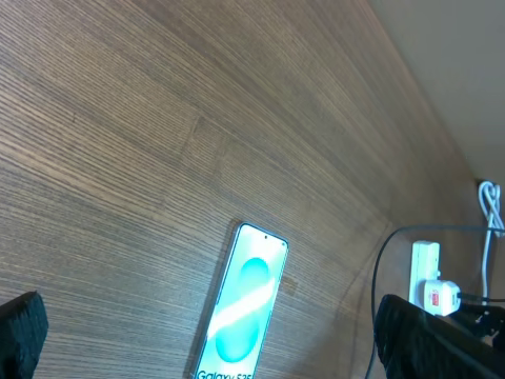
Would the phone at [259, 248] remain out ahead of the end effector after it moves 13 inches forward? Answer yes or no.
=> No
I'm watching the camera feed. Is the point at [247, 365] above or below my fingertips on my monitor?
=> Below
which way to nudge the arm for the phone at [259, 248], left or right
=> right
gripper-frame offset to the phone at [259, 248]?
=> Right 1.6 inches; down 4.6 inches; forward 7.5 inches
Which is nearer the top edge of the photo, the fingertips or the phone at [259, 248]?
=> The phone at [259, 248]
